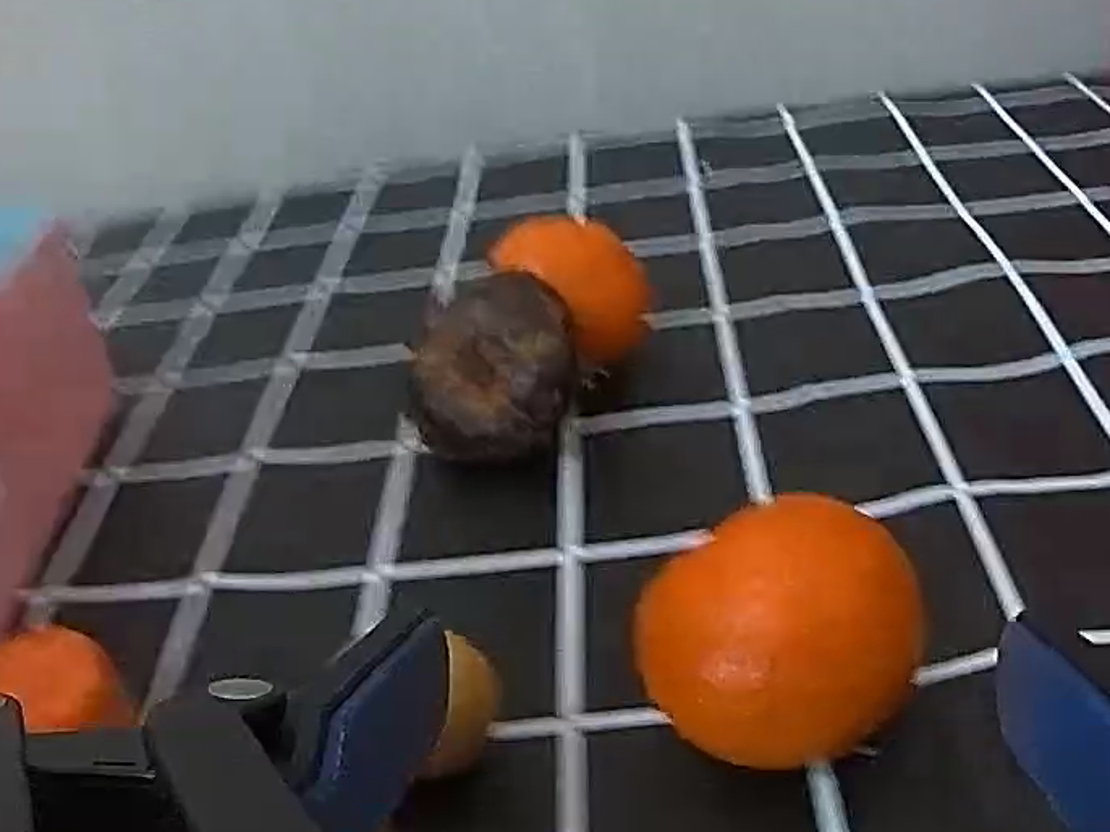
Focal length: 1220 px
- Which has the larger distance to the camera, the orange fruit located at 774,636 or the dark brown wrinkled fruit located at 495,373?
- The dark brown wrinkled fruit is the more distant one.
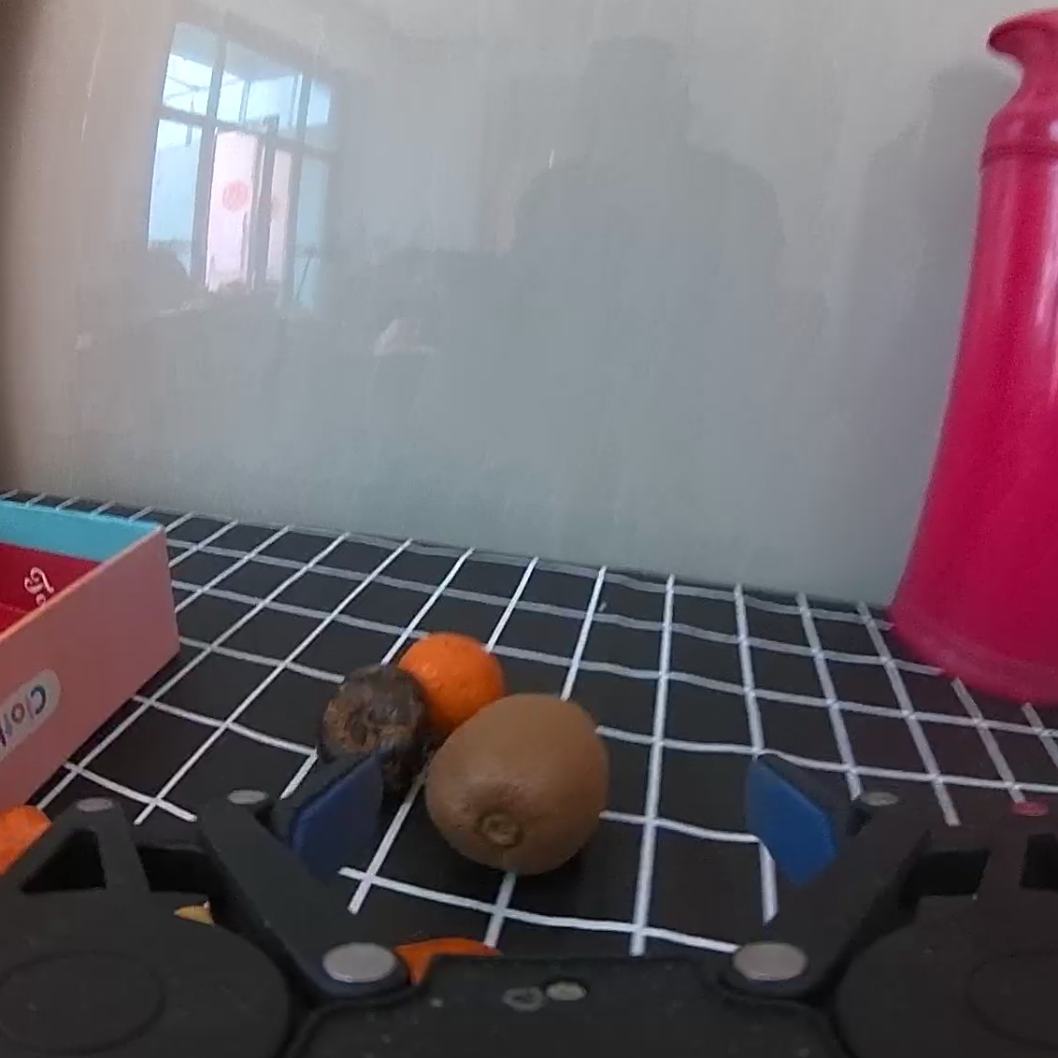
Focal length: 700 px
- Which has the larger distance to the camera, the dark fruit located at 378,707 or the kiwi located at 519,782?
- The dark fruit is the more distant one.
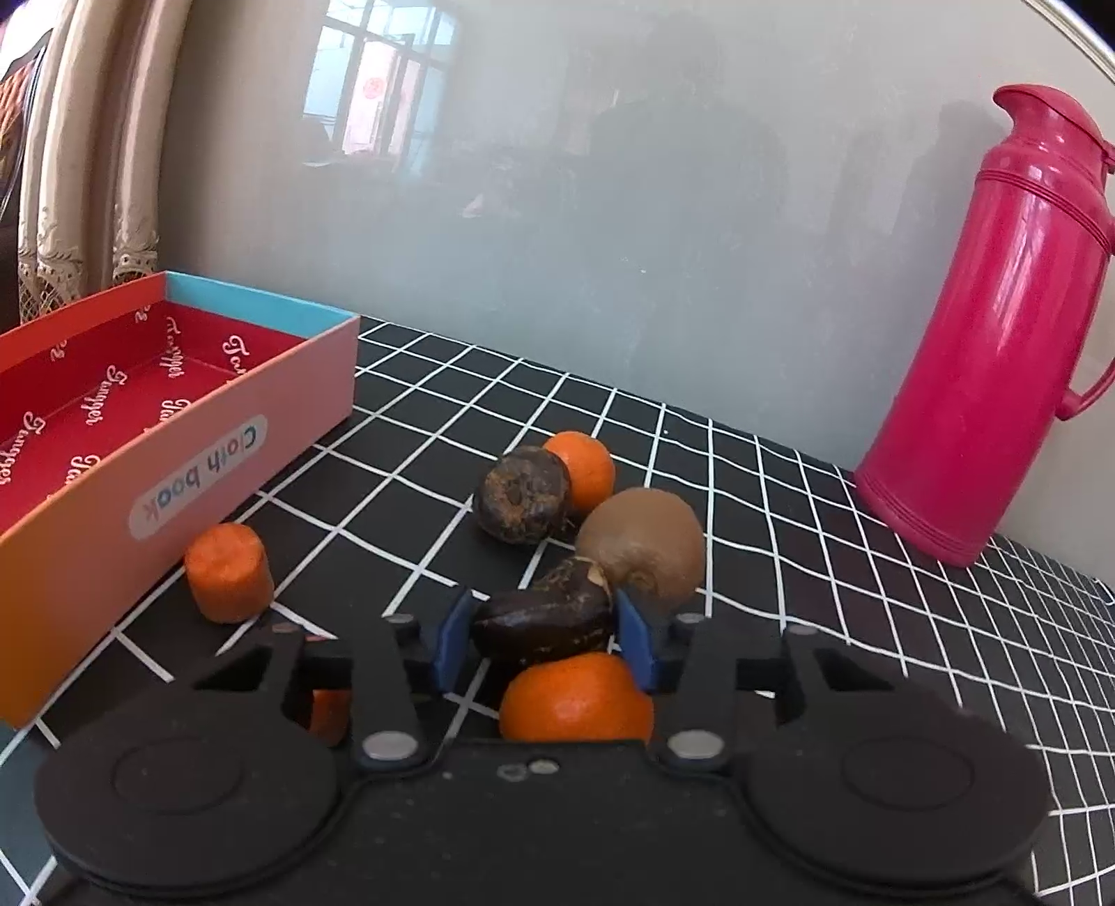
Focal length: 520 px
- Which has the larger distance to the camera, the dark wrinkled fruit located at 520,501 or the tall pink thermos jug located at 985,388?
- The tall pink thermos jug is the more distant one.
